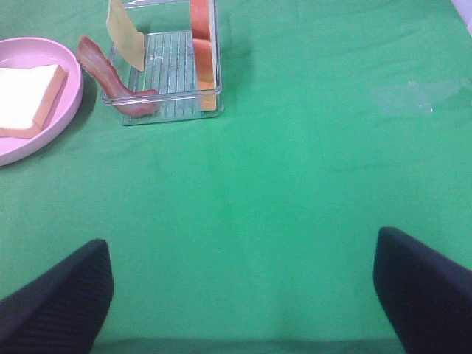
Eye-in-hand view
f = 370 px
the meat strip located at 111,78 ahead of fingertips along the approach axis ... 32.4 cm
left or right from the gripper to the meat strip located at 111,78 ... left
